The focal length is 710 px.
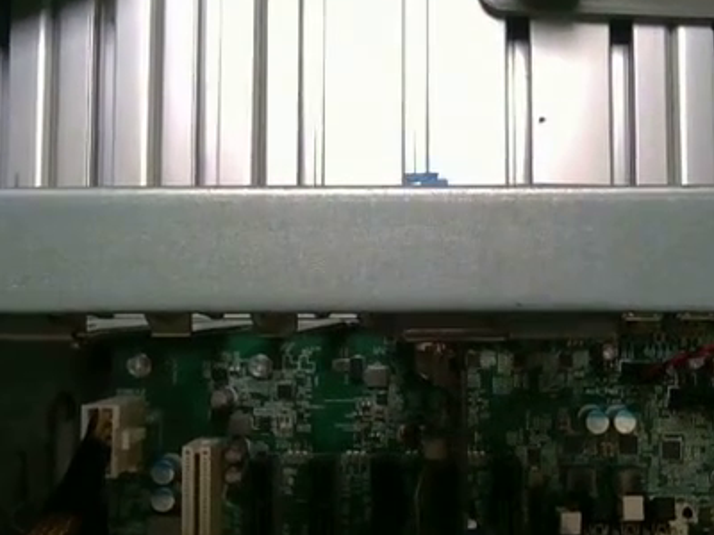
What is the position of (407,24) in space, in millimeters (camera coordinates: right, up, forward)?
(20, 93, 269)

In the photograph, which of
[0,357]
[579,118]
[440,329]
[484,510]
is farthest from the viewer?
[579,118]

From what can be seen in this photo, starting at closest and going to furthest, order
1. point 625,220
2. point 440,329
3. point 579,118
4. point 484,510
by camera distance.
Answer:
point 625,220, point 440,329, point 484,510, point 579,118

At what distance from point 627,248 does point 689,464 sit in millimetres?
177

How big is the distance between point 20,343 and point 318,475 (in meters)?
0.10

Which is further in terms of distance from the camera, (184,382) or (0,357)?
(184,382)

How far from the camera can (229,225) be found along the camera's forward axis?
0.09 m

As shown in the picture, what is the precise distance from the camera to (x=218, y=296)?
0.09 m

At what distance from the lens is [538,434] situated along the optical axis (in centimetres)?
23.6

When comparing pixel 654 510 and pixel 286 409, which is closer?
pixel 654 510

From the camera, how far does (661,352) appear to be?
0.23m

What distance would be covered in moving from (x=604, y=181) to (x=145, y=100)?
17.6 cm

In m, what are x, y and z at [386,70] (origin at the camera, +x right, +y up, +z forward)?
(0.012, 0.075, 0.268)

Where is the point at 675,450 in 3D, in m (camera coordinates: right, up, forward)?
(0.109, -0.063, 0.231)

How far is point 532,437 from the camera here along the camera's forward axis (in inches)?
9.30

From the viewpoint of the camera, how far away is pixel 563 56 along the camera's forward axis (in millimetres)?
264

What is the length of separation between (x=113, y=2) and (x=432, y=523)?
0.745 feet

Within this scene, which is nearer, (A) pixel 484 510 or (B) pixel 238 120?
(A) pixel 484 510

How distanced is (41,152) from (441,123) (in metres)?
0.15

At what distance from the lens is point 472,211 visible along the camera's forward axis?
0.09 m

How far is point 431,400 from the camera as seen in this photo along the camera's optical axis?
0.786 ft

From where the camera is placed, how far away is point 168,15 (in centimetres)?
27.5

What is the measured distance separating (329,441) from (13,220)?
0.16m
